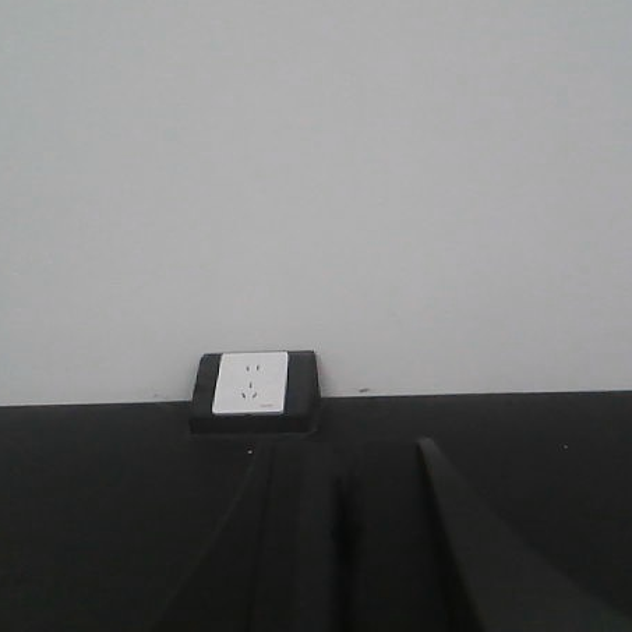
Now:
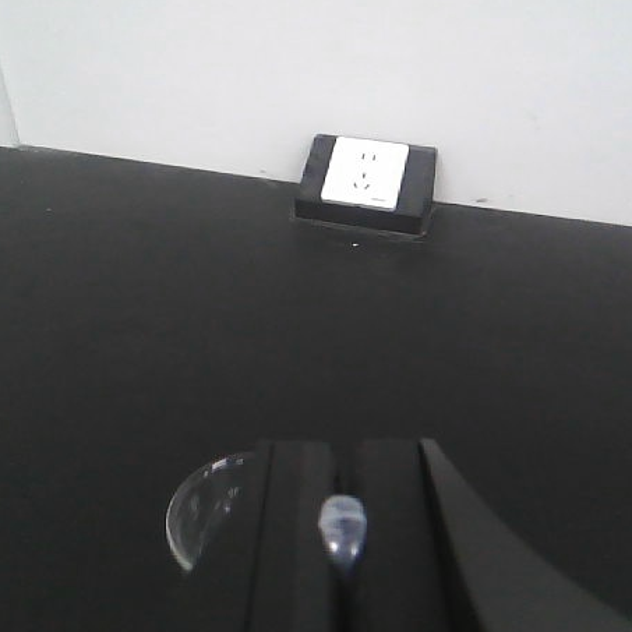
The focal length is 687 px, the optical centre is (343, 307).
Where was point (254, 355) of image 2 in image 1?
[154, 584]
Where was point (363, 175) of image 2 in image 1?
[250, 385]
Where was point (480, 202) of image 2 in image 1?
[364, 392]
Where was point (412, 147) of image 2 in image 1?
[291, 353]
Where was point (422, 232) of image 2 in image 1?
[311, 429]
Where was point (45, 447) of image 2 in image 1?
out of view
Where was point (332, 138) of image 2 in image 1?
[217, 356]
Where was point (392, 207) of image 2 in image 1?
[280, 410]
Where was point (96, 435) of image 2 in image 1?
out of view
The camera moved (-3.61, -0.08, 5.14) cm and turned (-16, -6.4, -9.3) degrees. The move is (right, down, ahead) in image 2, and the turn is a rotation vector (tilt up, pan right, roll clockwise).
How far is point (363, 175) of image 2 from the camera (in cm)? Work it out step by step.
Same point in image 1: (250, 385)
Lens distortion: small
Corrected for the turn = (250, 385) rotated by (16, 6.4, 9.3) degrees = (331, 183)
Disparity in x = 331 − 363 = -32 px
Pixels from centre = 331 − 343 = -12 px
Depth = (focal length × move right − pixels from centre × move ahead) / disparity = (687 × (-3.61) − (-12) × 5.14) / (-32) = (-2480.07 − (-61.68)) / (-32) = -2418.39 / (-32) = 75.6 cm
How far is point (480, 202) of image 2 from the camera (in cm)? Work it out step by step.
Same point in image 1: (364, 392)
Lens distortion: small
Corrected for the turn = (364, 392) rotated by (16, 6.4, 9.3) degrees = (443, 208)
Disparity in x = 443 − 480 = -37 px
Pixels from centre = 443 − 343 = 100 px
Depth = (focal length × move right − pixels from centre × move ahead) / disparity = (687 × (-3.61) − 100 × 5.14) / (-37) = (-2480.07 − 514) / (-37) = -2994.07 / (-37) = 80.9 cm
